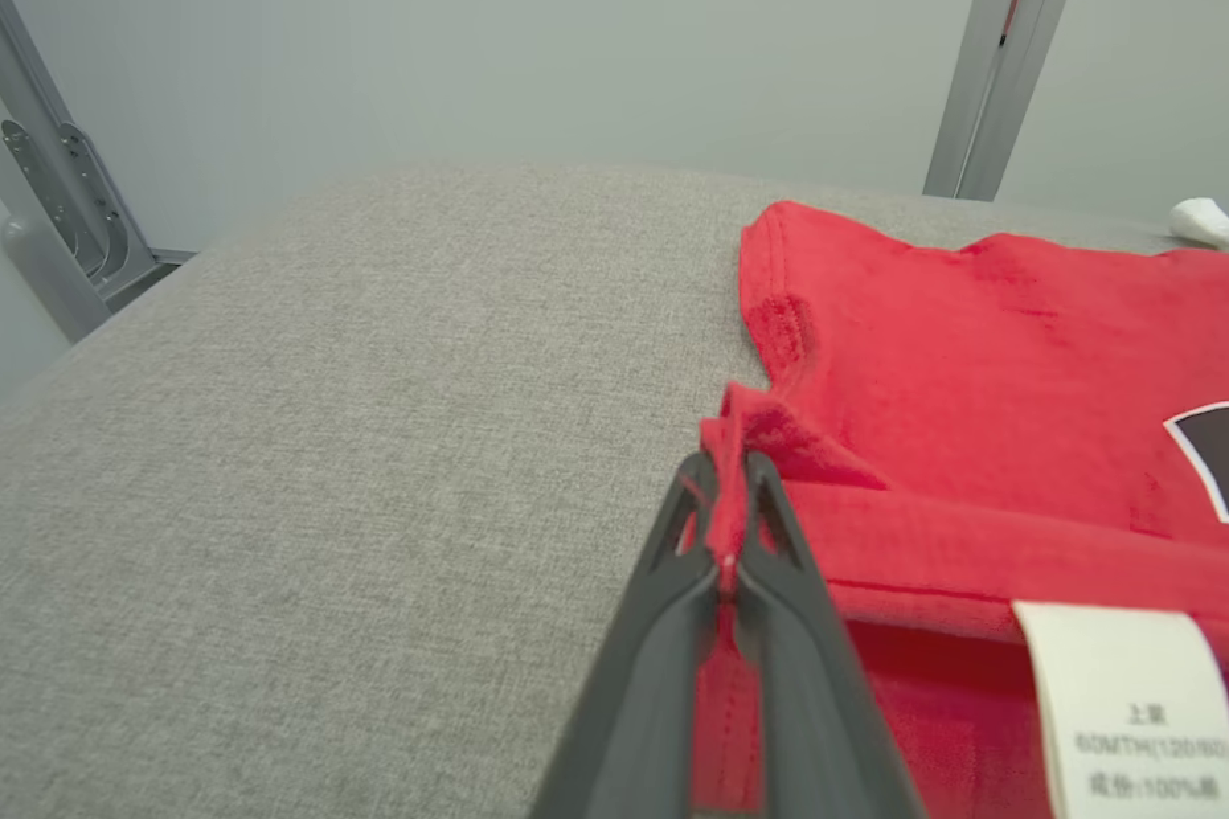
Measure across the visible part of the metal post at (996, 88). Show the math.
Real size ≈ 7.3 cm
Edge pixels: (954, 74), (1029, 99)
Apparent size = sqrt((1029 - 954)^2 + (99 - 74)^2) = 79 px
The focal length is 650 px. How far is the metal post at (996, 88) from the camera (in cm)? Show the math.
Depth = focal length * real size / apparent size = 650 * 7.3 / 79 = 60.1 cm
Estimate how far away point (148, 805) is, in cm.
12.4
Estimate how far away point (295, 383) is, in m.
0.214
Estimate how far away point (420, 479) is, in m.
0.183
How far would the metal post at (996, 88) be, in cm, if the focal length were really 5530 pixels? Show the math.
Depth = focal length * real size / apparent size = 5530 * 7.3 / 79 = 511.0 cm
